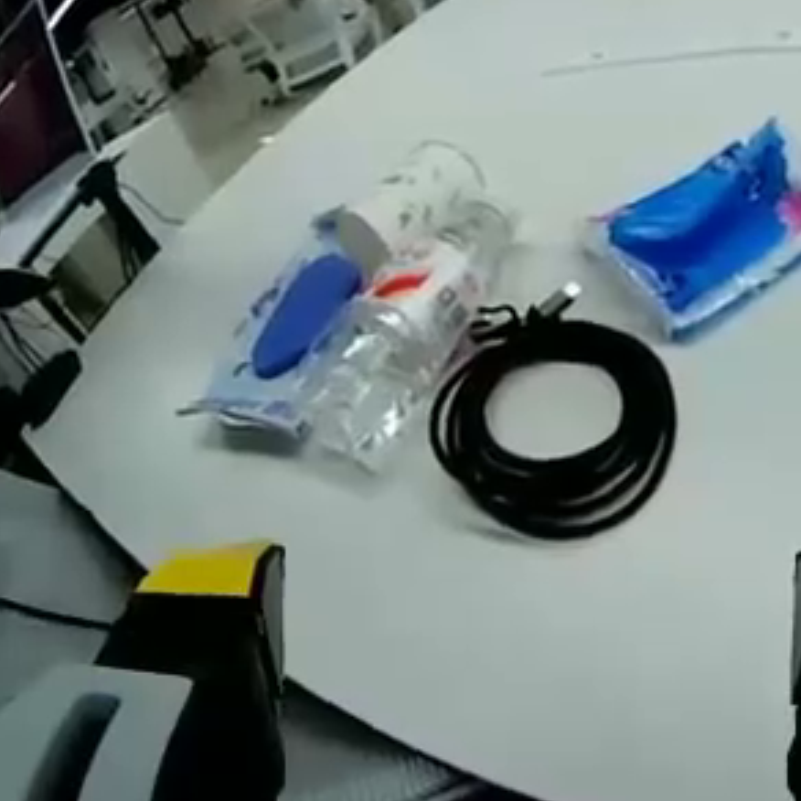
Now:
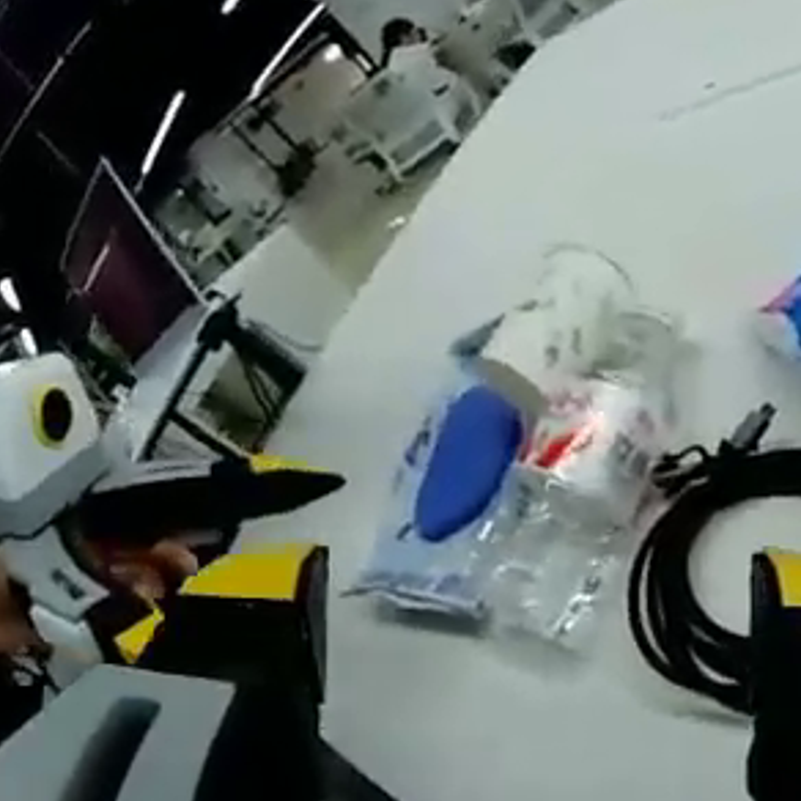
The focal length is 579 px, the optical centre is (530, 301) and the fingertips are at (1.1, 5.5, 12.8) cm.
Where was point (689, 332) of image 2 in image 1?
[522, 232]
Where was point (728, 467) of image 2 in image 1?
[532, 332]
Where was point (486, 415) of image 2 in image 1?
[332, 278]
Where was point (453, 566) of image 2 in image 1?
[281, 395]
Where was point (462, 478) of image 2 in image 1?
[300, 328]
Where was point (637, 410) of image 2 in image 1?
[466, 271]
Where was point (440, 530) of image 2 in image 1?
[273, 369]
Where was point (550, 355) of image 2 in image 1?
[402, 219]
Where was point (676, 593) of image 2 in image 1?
[472, 425]
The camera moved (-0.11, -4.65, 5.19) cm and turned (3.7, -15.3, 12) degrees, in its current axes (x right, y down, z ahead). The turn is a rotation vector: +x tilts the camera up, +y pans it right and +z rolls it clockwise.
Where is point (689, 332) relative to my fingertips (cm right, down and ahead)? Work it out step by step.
Same point in image 1: (522, 232)
Lens distortion: small
Corrected for the turn = (522, 232) rotated by (-3.7, 15.3, -12) degrees = (667, 255)
Shift in y = 255 − 332 = -77 px
Pixels from centre = 255 − 301 = -46 px
Depth = (focal length × move down − pixels from centre × move ahead) ÷ shift = (579 × (-4.65) − (-46) × 5.19) ÷ (-77) = (-2692.35 − (-238.74)) ÷ (-77) = -2453.61 ÷ (-77) = 31.9 cm
Right of the camera ≈ 9.0 cm
Down from the camera ≈ 1.8 cm
Offset = (right, down, depth) − fingertips = (9.0, 1.8, 31.9) − (1.1, 5.5, 12.8) = (7.9, -3.7, 19.1) cm
Is that point where the fingertips would close? no
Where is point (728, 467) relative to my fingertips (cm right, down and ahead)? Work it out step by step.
Same point in image 1: (532, 332)
Lens distortion: too large to triangulate
Estimated depth ≈ 22.8 cm
Right of the camera ≈ 8.4 cm
Down from the camera ≈ 7.1 cm
Offset = (right, down, depth) − fingertips = (8.4, 7.1, 22.8) − (1.1, 5.5, 12.8) = (7.3, 1.6, 10.0) cm
Is that point where the fingertips would close? no
